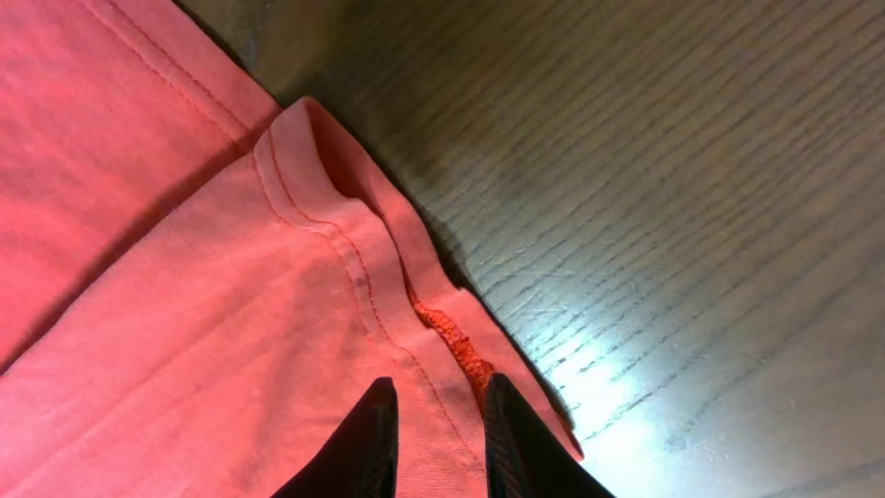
What distance separates the red cloth at column 253, row 291 from the camera?

About 14.9 centimeters.

how much do we shift the wrist sideways to center the fingers on the red cloth at column 253, row 291

6.2 centimeters to the left.

